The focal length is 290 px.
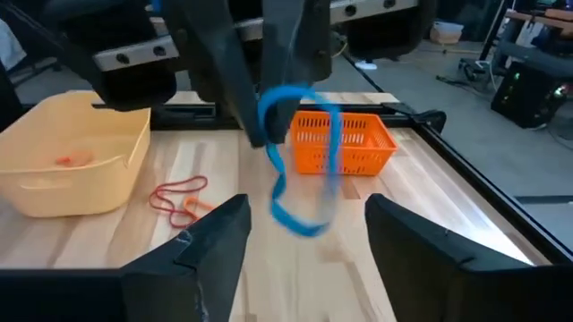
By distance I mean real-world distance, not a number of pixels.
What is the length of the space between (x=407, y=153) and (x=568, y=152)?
2627mm

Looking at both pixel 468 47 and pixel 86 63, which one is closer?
pixel 86 63

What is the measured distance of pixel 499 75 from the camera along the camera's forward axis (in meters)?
3.238

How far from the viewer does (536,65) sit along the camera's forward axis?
2.467 m

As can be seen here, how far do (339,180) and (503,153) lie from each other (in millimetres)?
2326

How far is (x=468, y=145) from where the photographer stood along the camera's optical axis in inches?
87.89

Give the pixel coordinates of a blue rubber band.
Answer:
(300, 152)

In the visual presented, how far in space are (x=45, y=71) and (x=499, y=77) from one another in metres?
4.886

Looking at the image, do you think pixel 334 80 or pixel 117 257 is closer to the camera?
pixel 117 257

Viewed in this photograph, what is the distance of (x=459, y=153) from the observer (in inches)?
19.22

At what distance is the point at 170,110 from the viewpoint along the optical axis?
1.789ft

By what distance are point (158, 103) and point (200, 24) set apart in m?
0.067

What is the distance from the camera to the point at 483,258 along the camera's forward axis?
0.063 metres

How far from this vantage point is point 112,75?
16.4 cm

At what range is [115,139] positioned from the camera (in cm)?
46.9

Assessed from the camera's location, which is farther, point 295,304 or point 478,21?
point 478,21

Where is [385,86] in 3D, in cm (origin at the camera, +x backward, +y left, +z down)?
(-326.4, -112.6, -82.6)

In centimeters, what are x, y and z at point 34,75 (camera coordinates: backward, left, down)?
(-287.8, 250.0, -84.0)
